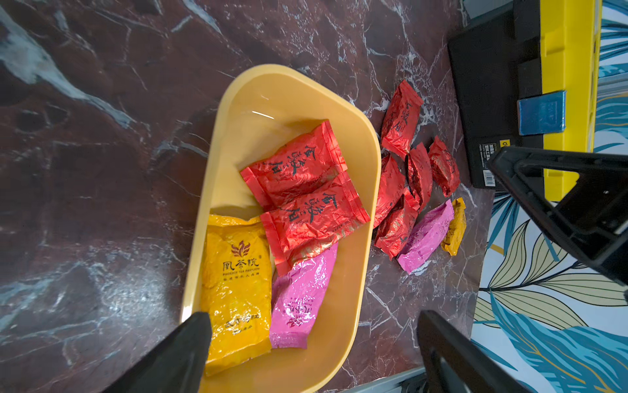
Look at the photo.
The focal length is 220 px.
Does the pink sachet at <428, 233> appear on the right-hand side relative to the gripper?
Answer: Yes.
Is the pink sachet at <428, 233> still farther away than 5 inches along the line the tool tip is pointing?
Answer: Yes.
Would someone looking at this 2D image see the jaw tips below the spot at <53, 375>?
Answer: No.
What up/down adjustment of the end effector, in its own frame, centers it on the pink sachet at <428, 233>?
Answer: 5.2 inches down.
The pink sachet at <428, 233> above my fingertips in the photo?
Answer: Yes.
